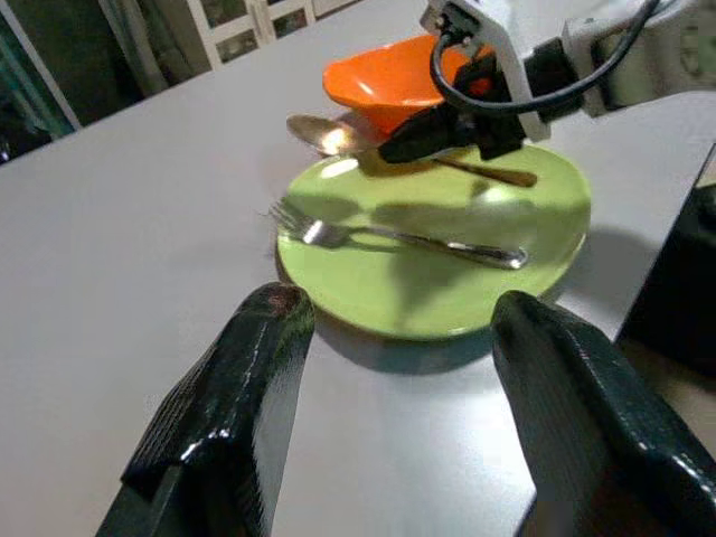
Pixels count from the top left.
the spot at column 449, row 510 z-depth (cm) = 18.8
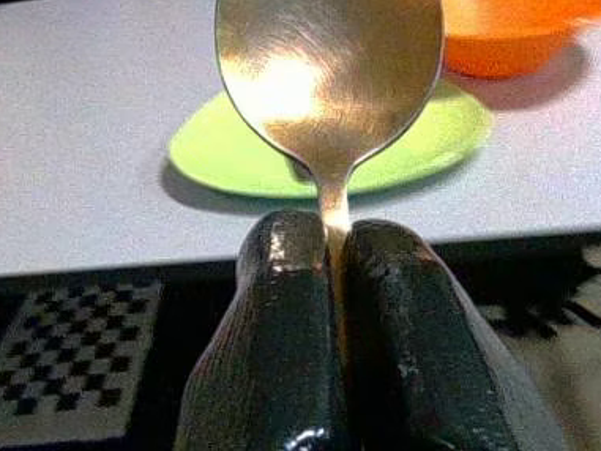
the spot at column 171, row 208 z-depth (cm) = 40.1
